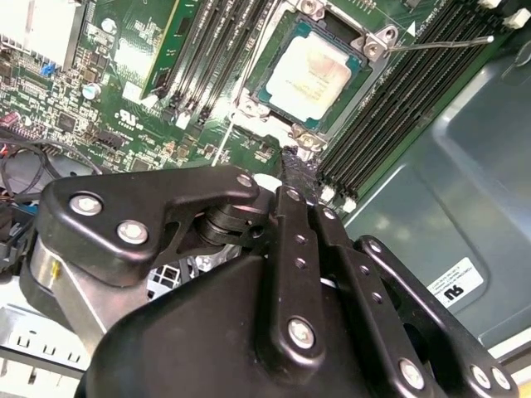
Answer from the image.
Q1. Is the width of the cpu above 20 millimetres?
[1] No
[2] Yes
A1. [2]

